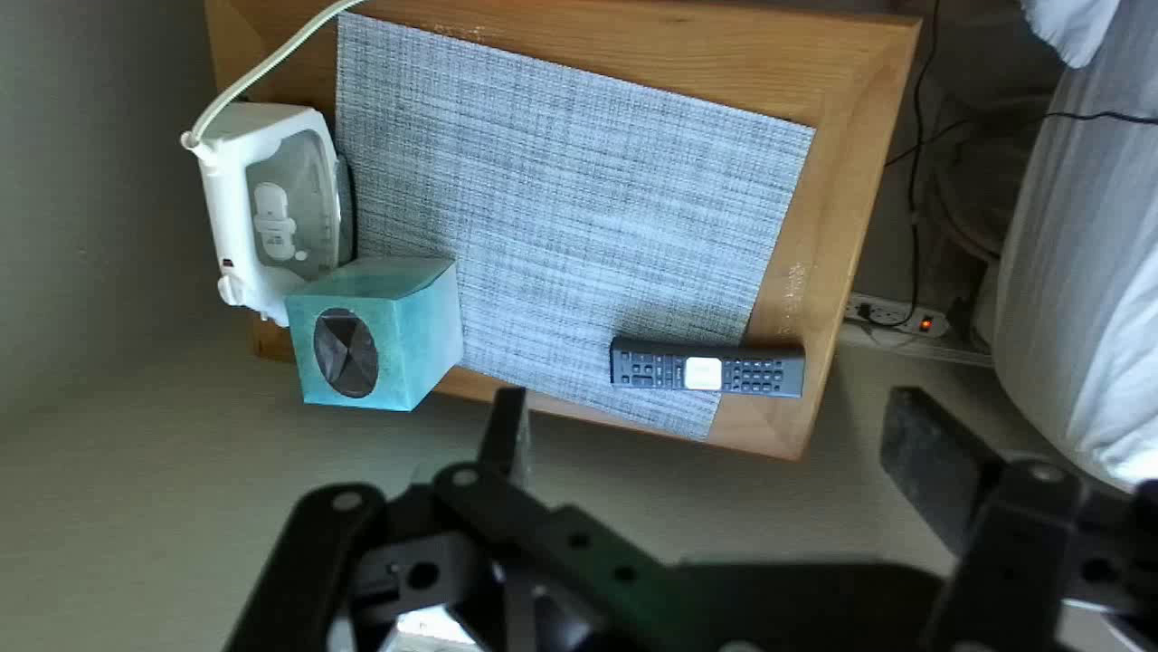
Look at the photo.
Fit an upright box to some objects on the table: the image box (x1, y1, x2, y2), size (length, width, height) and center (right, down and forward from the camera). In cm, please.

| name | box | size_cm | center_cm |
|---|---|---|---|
| teal tissue box | [286, 257, 463, 411] | [12.4, 11.9, 12.7] | [-19.3, -0.2, 67.4] |

